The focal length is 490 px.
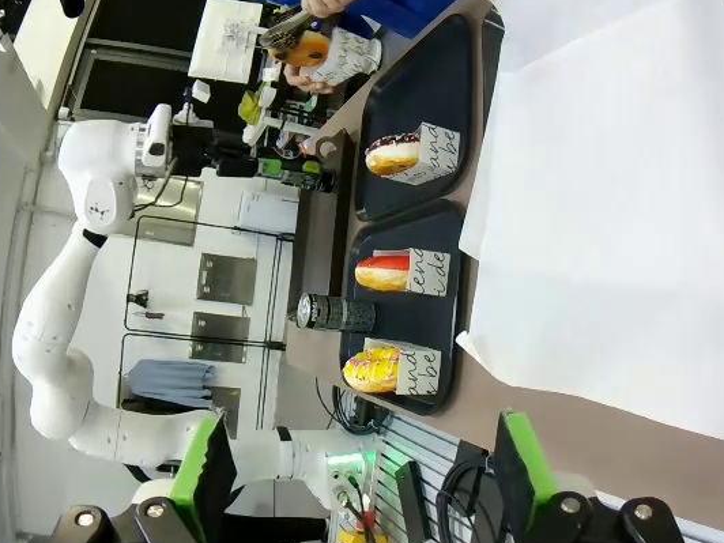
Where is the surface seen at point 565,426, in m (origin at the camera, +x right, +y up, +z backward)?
(0.173, -0.130, -0.379)

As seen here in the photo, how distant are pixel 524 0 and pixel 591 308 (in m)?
0.338

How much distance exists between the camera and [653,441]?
0.968 ft

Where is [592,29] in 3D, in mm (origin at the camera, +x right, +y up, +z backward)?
(212, 224, -382)

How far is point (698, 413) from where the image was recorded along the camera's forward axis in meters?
0.260

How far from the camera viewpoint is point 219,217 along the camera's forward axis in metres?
4.161

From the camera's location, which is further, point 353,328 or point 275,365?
point 275,365

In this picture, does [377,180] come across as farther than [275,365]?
No

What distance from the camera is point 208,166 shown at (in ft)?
2.364

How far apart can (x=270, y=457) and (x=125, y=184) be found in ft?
2.190

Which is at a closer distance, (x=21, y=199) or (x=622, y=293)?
(x=622, y=293)

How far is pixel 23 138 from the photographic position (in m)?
3.162

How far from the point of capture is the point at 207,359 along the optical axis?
4.060 meters

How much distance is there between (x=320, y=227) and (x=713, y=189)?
2.810ft

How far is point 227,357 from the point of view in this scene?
412.0 centimetres

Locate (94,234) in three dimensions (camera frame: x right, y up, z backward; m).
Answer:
(-0.436, 0.063, -0.723)

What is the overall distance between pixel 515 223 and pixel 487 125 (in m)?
0.129

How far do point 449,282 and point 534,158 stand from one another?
0.624 feet

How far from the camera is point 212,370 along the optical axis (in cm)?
406.5

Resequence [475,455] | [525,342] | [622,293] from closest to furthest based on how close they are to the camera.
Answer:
[622,293]
[525,342]
[475,455]

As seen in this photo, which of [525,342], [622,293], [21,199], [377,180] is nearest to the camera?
[622,293]

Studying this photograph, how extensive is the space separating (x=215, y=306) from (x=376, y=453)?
3378 millimetres

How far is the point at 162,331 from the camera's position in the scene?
393.9cm
